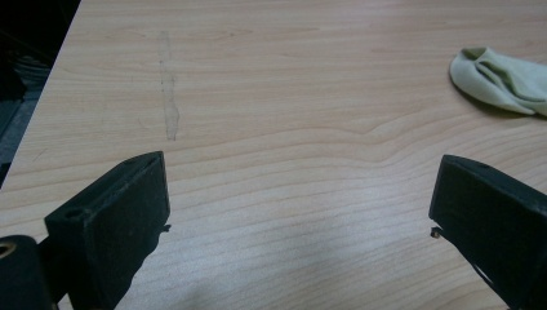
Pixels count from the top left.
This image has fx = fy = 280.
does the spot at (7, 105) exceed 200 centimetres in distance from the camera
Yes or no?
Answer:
no
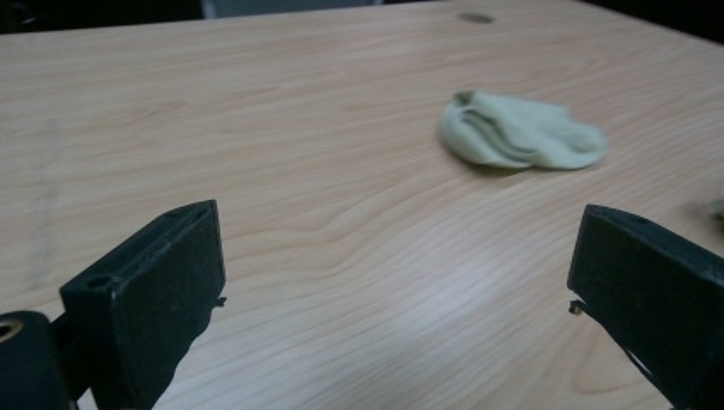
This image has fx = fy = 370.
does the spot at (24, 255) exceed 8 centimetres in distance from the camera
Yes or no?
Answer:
yes
